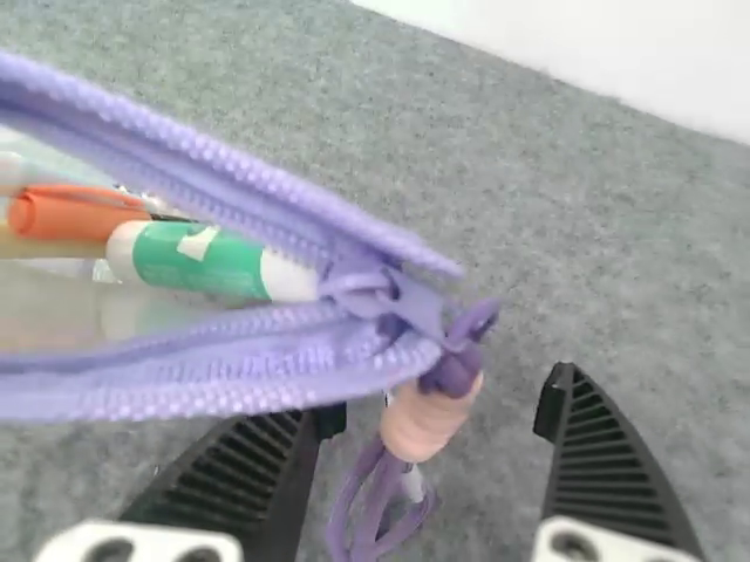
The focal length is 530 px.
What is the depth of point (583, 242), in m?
0.305
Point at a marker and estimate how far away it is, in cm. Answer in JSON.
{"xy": [79, 213], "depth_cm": 14.6}
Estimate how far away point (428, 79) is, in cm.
36.9
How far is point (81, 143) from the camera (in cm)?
8.0
